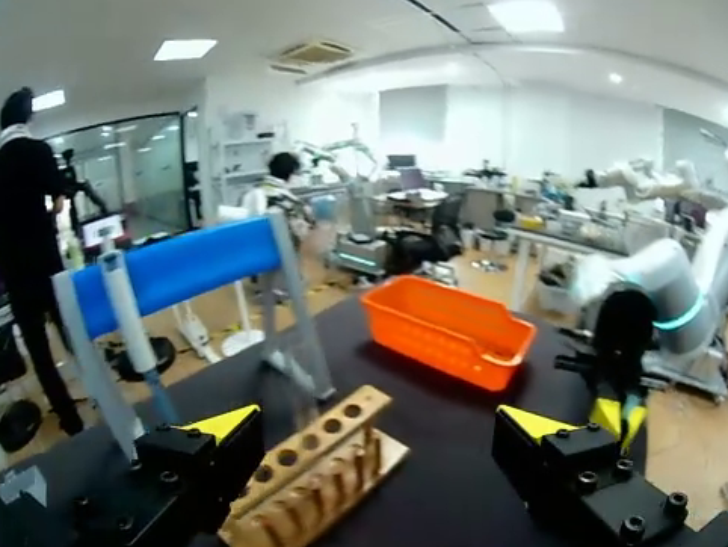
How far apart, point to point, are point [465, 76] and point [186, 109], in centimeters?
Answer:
458.4 centimeters.
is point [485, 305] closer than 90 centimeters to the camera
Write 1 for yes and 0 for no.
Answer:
1
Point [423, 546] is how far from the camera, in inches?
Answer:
9.1 inches.
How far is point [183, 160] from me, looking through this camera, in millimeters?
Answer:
4925 millimeters.
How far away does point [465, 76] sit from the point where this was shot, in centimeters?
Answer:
407.8 centimeters.
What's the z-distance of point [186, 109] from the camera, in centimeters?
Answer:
437.9 centimeters.
